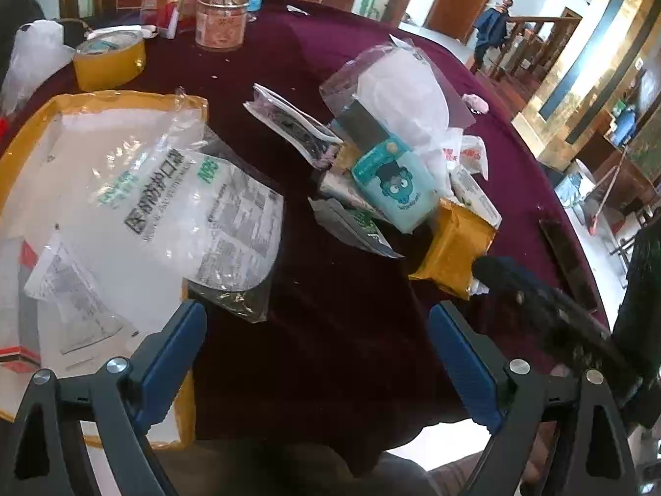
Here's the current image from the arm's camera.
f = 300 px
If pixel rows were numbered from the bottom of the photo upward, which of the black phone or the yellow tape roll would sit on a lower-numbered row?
the black phone
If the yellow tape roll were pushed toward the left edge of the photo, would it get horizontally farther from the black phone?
yes
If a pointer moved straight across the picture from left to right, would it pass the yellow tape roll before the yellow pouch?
yes
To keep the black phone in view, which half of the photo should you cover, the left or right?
left
